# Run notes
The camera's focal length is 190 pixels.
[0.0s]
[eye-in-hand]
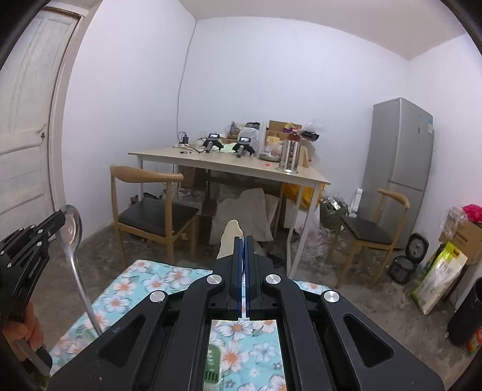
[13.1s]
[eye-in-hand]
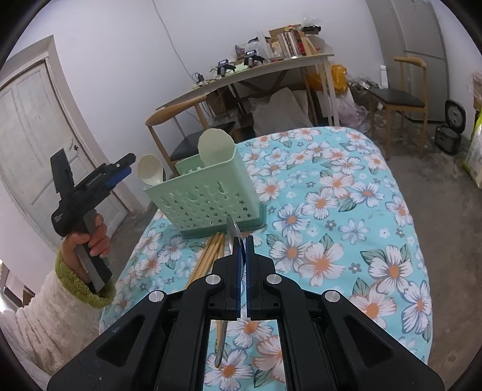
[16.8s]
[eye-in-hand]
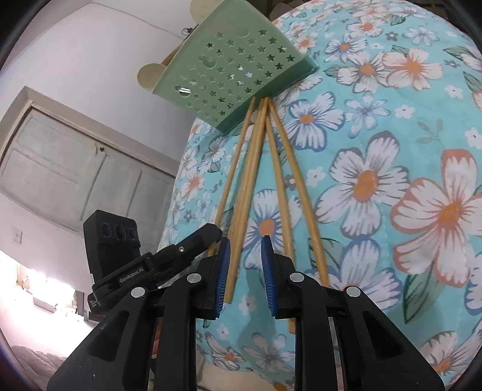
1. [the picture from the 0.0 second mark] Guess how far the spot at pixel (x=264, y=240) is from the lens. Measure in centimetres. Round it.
Close to 154 cm.
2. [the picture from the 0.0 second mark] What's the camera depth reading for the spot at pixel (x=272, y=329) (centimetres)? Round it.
Estimated at 31 cm.
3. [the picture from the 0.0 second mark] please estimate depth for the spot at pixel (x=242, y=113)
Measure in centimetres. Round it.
Somewhere near 205 cm.
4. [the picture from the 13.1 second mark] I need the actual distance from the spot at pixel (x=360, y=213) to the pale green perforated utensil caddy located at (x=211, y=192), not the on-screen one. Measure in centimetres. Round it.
Somewhere around 24 cm.
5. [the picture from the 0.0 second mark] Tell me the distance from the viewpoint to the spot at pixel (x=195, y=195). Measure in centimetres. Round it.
Somewhere near 139 cm.
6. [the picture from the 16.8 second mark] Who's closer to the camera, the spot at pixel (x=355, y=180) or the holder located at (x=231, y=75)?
I'd say the spot at pixel (x=355, y=180).
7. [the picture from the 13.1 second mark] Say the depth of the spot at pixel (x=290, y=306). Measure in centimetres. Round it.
It's roughly 6 cm from the lens.
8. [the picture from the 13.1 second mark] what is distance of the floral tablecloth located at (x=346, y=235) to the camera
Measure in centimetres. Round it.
Close to 25 cm.
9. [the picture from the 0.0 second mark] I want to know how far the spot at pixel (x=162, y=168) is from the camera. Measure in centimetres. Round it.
Around 169 cm.
